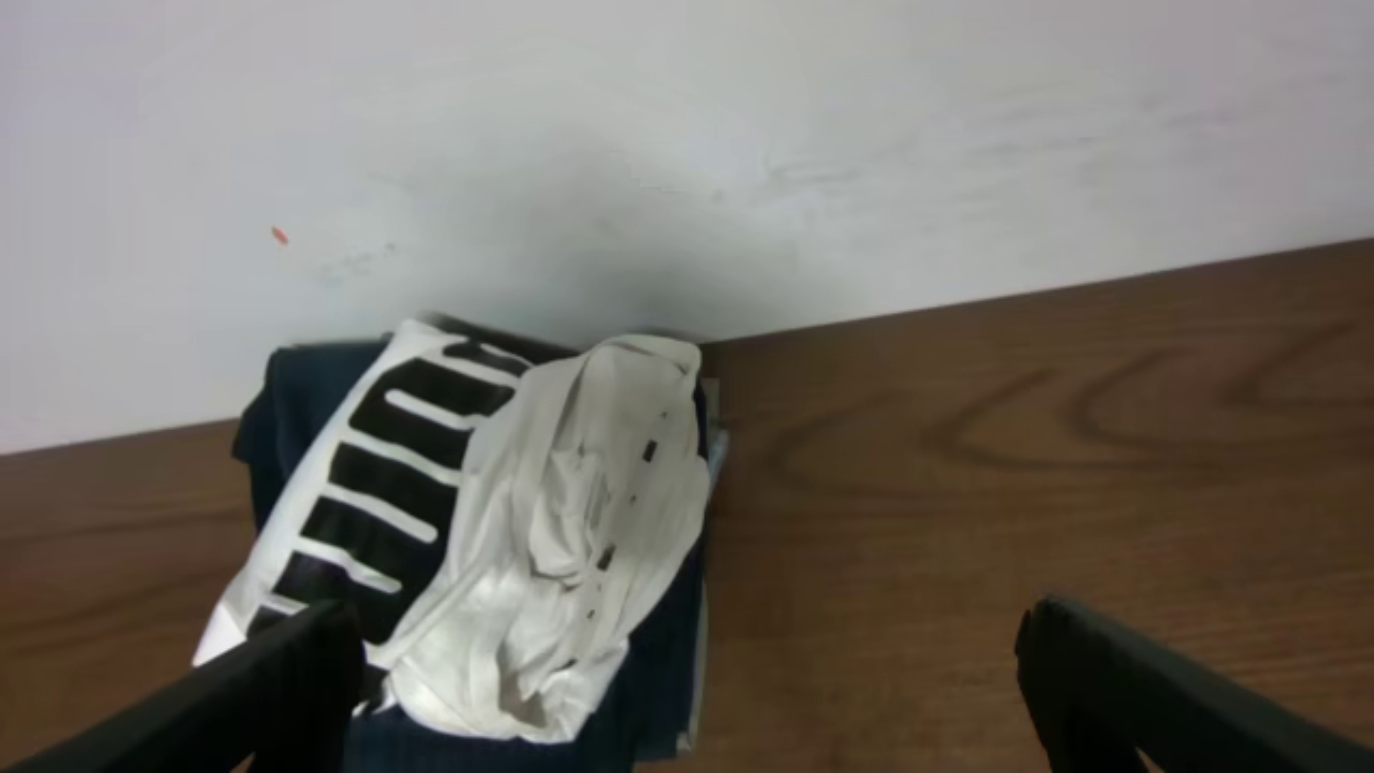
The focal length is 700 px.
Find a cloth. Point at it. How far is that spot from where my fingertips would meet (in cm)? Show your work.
Where the fingertips would meet: pixel (685, 634), depth ~ 9.5 cm
Cloth: pixel (574, 529), depth ~ 32.9 cm
Ahead = object depth - fingertip depth = 32.9 - 9.5 = 23.4 cm
Right of the fingertips ~ -5.5 cm
Down from the fingertips ~ 3.3 cm
Distance = sqrt(ahead**2 + right**2 + down**2) = sqrt(23.4**2 + (-5.5)**2 + 3.3**2) = 24.3 cm
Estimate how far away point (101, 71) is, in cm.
29.8
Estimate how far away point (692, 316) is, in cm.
48.8
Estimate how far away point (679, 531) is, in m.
0.341
